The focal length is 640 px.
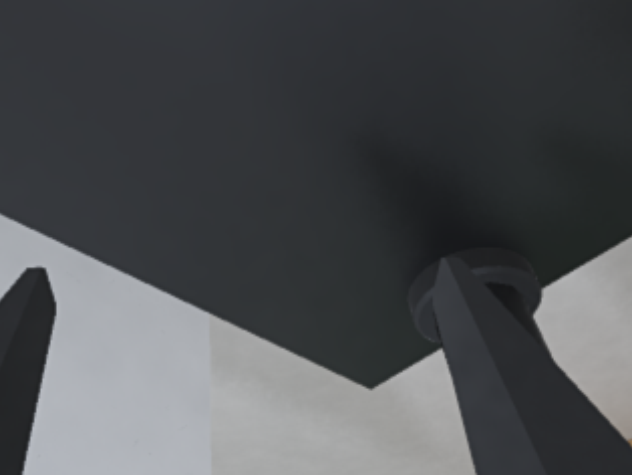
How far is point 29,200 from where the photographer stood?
367 millimetres

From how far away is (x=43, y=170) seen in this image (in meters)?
0.352

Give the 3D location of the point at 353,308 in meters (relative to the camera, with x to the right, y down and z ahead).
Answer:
(0.025, 0.051, 0.484)

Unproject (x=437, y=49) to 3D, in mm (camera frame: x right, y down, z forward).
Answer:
(62, -98, 332)

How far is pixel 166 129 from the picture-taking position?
34.4 cm

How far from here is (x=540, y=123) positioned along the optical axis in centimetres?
37.8

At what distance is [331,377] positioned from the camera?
5.633 ft

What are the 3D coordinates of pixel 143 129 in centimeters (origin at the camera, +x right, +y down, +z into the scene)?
(-9.6, -6.0, 34.2)

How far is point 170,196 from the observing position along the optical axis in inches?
14.95

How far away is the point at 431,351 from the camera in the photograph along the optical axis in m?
0.537

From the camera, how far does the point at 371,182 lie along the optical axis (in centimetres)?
39.4

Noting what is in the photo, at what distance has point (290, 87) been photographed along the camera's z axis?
1.101 feet
